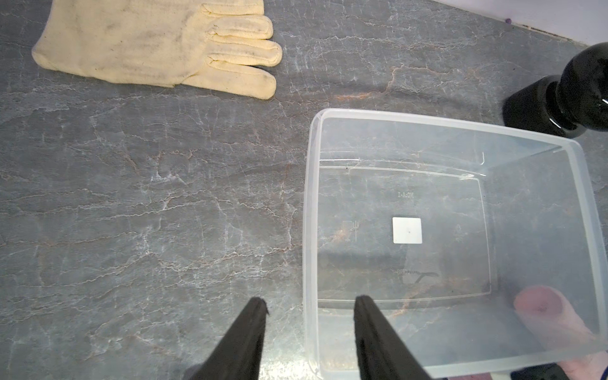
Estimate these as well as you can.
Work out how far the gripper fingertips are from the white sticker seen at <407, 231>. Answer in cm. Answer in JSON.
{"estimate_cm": 21.9}
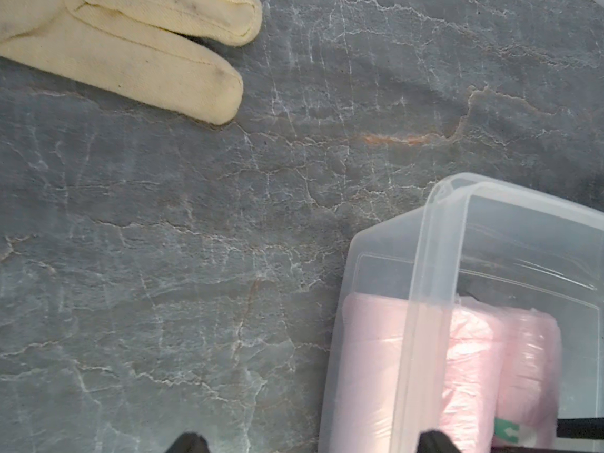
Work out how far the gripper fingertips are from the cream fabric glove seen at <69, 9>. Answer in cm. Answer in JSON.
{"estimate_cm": 19.3}
